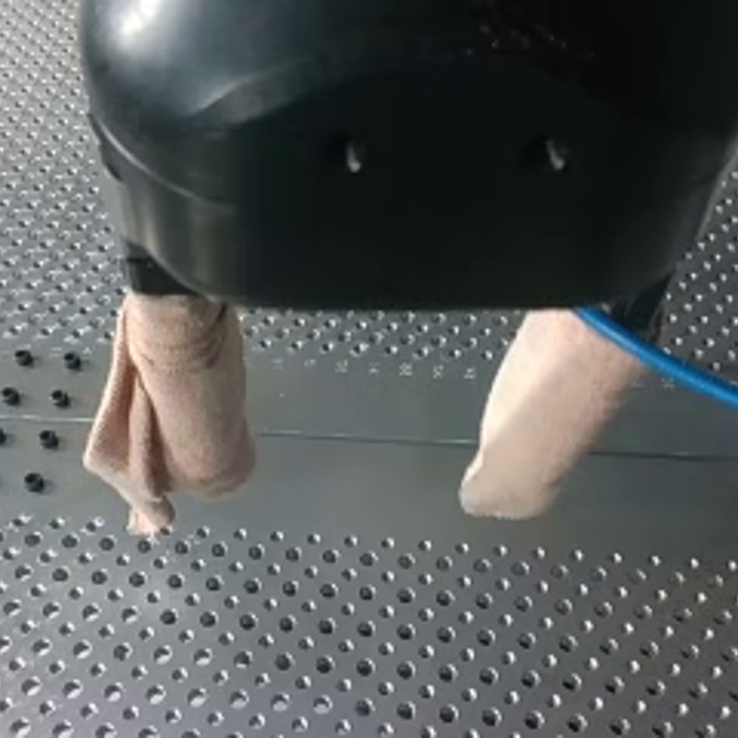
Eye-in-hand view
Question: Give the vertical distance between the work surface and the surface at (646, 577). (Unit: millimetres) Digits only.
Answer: 0

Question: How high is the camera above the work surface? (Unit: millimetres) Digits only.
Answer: 440

